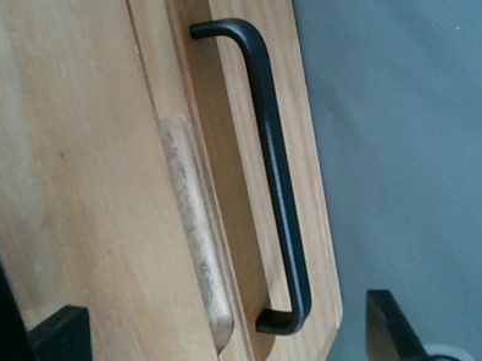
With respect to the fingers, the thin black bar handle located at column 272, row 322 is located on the right.
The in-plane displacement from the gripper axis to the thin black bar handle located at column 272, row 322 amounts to 2 cm to the right and 6 cm down.
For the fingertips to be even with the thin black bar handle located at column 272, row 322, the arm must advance 10 cm.
